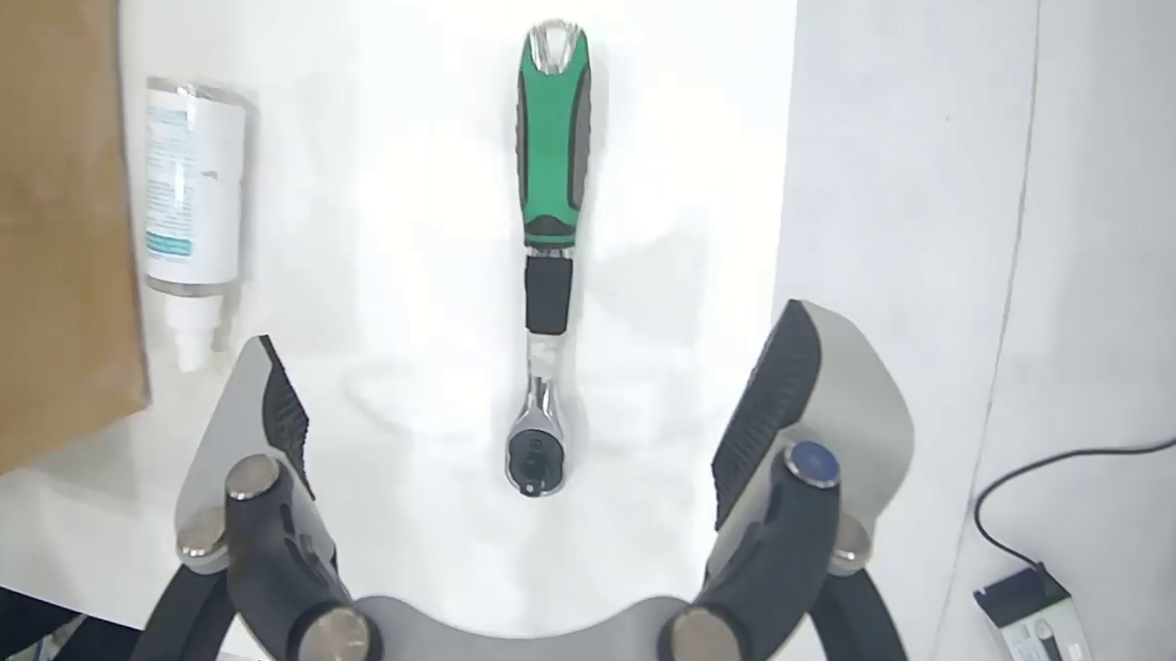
Question: If a vertical crop line were drawn between the green handle and the white bottle at x=193, y=125, which side, left or right, should you keep to retain the green handle?
Answer: right

Question: Pushing the white bottle at x=193, y=125 leftward: does that bring it nearer the image centre?
Answer: no

